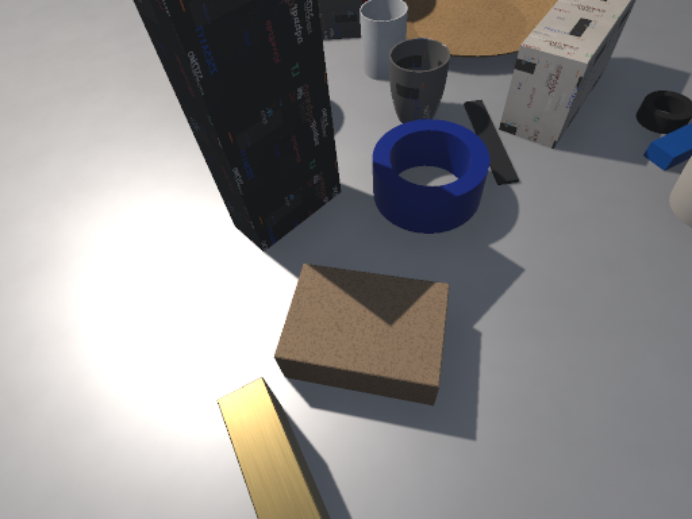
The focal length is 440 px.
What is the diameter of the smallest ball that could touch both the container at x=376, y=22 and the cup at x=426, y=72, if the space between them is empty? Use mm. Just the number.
45
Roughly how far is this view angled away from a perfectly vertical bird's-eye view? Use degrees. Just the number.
35
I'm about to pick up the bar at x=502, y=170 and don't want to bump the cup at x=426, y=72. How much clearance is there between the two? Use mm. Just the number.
35
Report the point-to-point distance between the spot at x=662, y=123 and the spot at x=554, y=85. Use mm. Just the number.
143
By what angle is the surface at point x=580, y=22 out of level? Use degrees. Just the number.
0
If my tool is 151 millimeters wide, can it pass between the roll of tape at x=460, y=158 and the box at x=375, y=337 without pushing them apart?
No
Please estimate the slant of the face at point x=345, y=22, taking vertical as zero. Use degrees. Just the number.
0
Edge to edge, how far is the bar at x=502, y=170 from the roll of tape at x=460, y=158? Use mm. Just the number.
18
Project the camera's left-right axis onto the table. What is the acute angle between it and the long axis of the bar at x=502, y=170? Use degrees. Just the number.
84
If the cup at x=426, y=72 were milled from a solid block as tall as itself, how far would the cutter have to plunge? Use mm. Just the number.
68
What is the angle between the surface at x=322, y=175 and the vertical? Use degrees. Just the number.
0
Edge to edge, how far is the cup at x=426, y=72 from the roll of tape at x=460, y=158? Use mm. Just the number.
38
